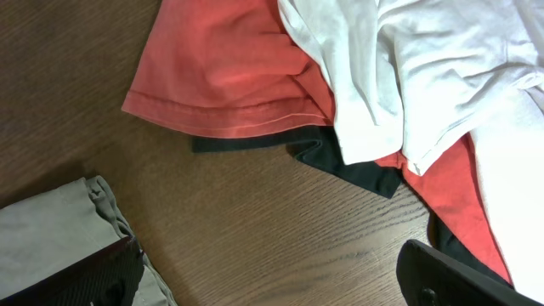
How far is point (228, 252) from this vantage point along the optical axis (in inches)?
8.30

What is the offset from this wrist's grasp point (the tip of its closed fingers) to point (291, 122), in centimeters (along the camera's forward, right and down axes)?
(9.7, 1.6, -5.5)

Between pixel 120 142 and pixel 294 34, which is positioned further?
pixel 120 142

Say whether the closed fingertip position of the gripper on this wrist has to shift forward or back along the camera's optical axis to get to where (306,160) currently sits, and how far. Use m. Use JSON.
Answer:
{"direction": "forward", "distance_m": 0.105}

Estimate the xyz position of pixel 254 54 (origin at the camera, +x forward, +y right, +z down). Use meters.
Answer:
(0.186, -0.010, -0.065)

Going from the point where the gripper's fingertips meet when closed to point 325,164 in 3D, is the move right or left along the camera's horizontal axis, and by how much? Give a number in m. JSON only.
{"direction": "right", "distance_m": 0.041}

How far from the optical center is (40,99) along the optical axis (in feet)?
0.672

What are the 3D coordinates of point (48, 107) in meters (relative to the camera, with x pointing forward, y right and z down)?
(0.205, -0.166, -0.033)

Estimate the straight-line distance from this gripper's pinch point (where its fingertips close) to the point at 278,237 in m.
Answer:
0.120

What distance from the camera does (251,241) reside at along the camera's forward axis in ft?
0.690

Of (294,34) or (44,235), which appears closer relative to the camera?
(294,34)

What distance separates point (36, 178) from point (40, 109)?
0.052 metres

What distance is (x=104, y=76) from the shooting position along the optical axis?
20.4cm

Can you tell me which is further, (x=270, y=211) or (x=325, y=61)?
(x=270, y=211)

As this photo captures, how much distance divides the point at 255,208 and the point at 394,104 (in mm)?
121

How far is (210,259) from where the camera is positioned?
0.693 feet

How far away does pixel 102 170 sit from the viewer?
208 millimetres

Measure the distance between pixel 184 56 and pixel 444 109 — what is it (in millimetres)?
179

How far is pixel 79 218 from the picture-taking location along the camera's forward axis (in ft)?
0.689

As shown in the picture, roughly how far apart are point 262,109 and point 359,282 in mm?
152

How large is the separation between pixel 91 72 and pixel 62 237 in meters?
0.128

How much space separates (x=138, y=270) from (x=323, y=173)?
0.144 metres

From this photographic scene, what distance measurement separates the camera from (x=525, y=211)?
0.197 m

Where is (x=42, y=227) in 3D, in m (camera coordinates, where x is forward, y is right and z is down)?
(0.211, -0.175, 0.058)

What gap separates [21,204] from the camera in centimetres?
20.8
